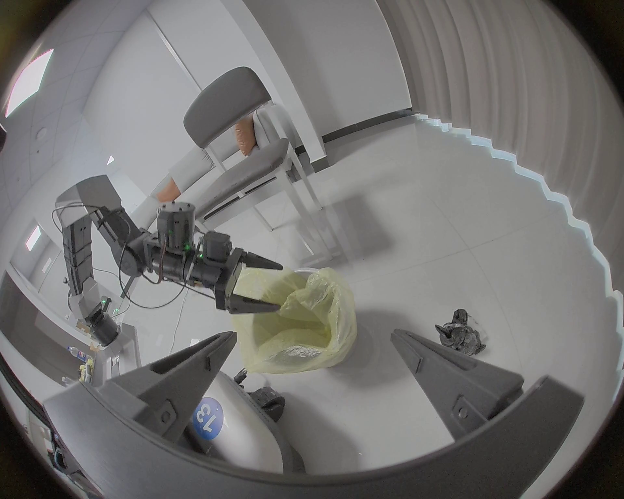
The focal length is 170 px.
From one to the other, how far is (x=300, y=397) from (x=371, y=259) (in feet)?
1.70

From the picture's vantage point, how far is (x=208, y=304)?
843mm

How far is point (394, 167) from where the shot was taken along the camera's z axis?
0.90 metres

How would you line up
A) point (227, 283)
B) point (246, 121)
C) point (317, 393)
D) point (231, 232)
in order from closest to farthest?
point (227, 283) → point (317, 393) → point (246, 121) → point (231, 232)

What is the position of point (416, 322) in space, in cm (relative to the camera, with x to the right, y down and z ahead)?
(29.8, 20.6, 40.7)

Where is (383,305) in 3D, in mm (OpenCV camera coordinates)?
(223, 172, 484)

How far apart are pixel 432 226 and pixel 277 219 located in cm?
88.1

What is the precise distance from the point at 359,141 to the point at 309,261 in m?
1.33

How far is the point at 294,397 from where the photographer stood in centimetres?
41.0

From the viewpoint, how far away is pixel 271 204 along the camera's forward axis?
127.0cm

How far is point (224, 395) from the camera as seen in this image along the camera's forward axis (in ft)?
0.88

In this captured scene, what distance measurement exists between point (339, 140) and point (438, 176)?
1.25 meters

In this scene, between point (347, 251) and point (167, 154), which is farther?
point (167, 154)

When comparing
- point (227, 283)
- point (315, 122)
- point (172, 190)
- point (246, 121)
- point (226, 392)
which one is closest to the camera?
point (227, 283)

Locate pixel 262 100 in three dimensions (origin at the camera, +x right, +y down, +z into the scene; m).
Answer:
(-0.194, -0.586, 0.513)

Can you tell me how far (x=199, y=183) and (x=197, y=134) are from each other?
113.7 cm

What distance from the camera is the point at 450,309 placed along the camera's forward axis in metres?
0.38

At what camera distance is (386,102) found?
4.401 ft

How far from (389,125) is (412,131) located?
0.36 m

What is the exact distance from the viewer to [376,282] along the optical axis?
0.54 metres

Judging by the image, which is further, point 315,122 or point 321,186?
point 315,122

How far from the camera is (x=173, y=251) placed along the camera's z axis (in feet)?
0.70
